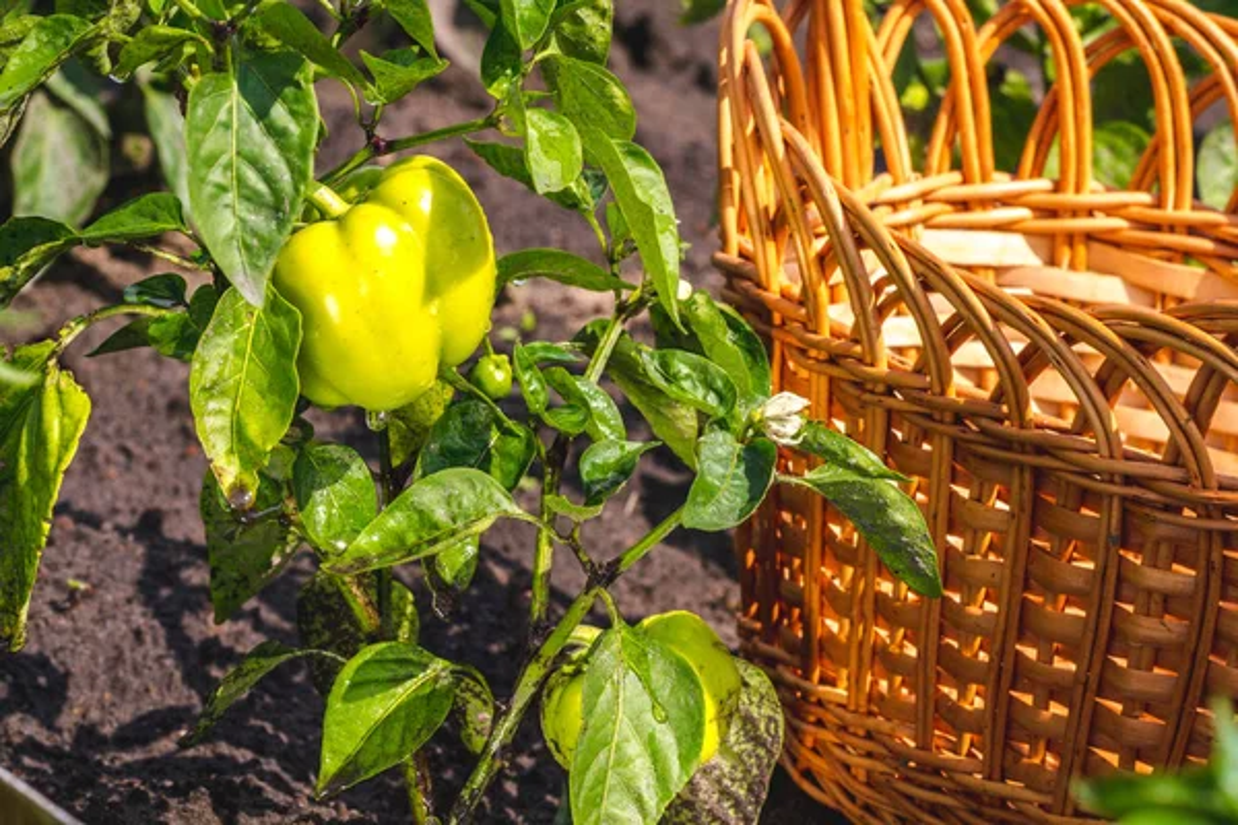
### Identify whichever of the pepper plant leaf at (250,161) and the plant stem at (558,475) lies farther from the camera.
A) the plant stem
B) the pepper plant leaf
A)

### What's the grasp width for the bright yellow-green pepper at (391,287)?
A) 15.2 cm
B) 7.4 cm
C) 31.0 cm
B)

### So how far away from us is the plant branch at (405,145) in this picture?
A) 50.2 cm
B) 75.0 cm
B)

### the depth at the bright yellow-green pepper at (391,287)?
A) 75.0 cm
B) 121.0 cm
A)

